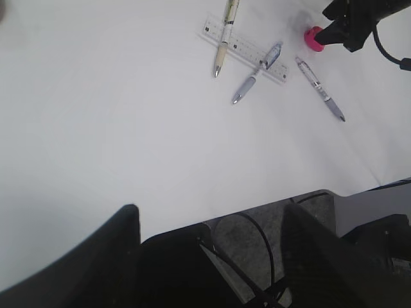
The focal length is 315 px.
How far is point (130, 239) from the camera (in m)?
0.10
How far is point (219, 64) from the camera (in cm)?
47.0
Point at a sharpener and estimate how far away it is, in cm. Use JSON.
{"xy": [312, 36], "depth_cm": 56.4}
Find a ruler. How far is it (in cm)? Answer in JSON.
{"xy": [247, 51], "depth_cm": 50.6}
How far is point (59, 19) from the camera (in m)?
0.37
